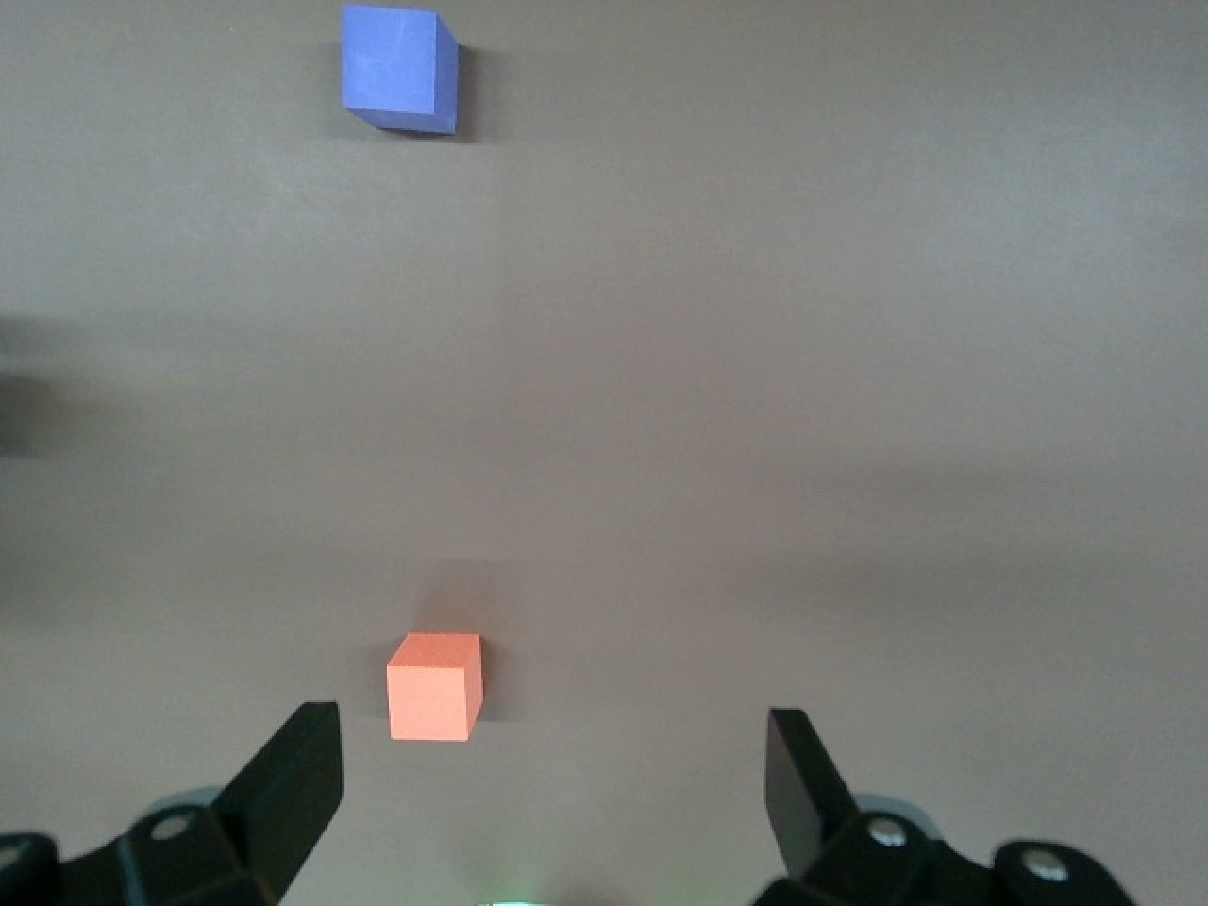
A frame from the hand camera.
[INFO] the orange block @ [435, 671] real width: 7.4 centimetres.
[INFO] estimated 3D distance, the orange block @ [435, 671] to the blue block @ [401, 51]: 42.9 centimetres.
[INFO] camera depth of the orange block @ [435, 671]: 55.5 centimetres.
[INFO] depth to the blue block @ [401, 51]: 45.6 centimetres.
